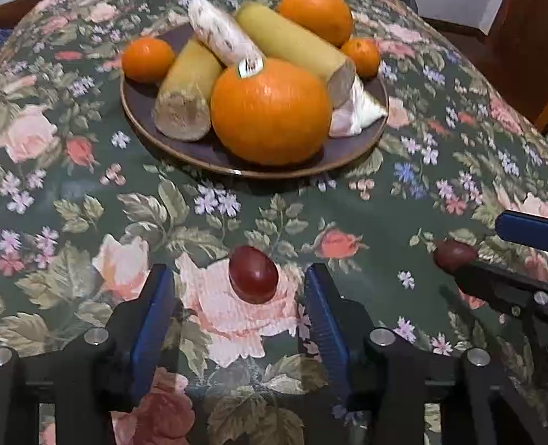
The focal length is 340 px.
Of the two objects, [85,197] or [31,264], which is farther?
[85,197]

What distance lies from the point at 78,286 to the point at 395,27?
0.439m

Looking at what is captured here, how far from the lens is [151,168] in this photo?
0.181 meters

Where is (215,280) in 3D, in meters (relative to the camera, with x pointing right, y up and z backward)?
(-0.027, -0.027, -0.154)

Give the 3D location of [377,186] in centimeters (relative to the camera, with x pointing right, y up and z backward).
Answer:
(6.3, 2.1, -19.8)

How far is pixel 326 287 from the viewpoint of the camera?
0.334ft

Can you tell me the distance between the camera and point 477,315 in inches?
6.22

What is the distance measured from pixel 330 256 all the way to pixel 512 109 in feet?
1.116

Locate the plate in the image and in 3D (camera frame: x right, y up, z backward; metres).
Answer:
(153, 130), at (-0.071, 0.054, -0.185)

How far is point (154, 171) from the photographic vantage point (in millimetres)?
181

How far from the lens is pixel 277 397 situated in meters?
0.125

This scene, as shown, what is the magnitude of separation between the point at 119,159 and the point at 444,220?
202 mm

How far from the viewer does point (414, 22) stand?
420 mm

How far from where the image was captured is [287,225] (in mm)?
178

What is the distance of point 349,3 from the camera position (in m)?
0.372

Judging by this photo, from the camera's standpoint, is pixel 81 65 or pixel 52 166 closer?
pixel 52 166

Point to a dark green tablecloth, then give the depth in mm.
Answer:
(33, 218), 149 mm

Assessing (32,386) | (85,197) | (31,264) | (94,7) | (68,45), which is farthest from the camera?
(94,7)

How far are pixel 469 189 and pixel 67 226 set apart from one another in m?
0.254
